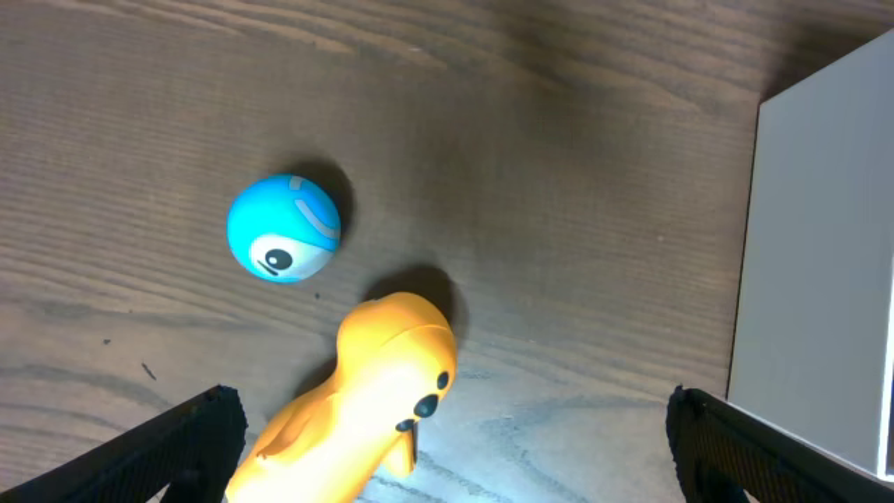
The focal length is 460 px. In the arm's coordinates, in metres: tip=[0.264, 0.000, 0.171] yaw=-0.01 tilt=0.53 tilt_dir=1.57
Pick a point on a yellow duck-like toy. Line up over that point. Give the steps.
Yellow duck-like toy: pixel (340, 432)
Spot straight below the gripper: (451, 339)
Error right in the picture ≈ -0.052 m
Error up in the picture ≈ -0.042 m
Picture right, in the arm's axes = (cos(yaw), sin(yaw)) = (cos(-0.01), sin(-0.01)) = (1.000, -0.010)
Picture up, in the arm's axes = (-sin(yaw), cos(yaw)) = (0.010, 1.000)
Move = error right × picture right + error up × picture up = -0.052 × (1.000, -0.010) + (-0.042) × (0.010, 1.000) = (-0.052, -0.041) m
Target = tip + move = (0.264, 0.000) + (-0.052, -0.041) = (0.212, -0.041) m
Distance to move = √((-0.052)² + (-0.041)²) = 0.066 m
Lined up to begin with (within 0.02 m)? 0.066 ≥ 0.02, so no
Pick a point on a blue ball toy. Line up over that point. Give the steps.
Blue ball toy: pixel (284, 222)
Spot straight below the gripper: (451, 339)
Error right in the picture ≈ -0.083 m
Error up in the picture ≈ 0.058 m
Picture right, in the arm's axes = (cos(yaw), sin(yaw)) = (cos(-0.01), sin(-0.01)) = (1.000, -0.010)
Picture up, in the arm's axes = (-sin(yaw), cos(yaw)) = (0.010, 1.000)
Move = error right × picture right + error up × picture up = -0.083 × (1.000, -0.010) + 0.058 × (0.010, 1.000) = (-0.082, 0.059) m
Target = tip + move = (0.264, 0.000) + (-0.082, 0.059) = (0.182, 0.059) m
Distance to move = √((-0.082)² + 0.059²) = 0.101 m
Lined up to begin with (within 0.02 m)? 0.101 ≥ 0.02, so no
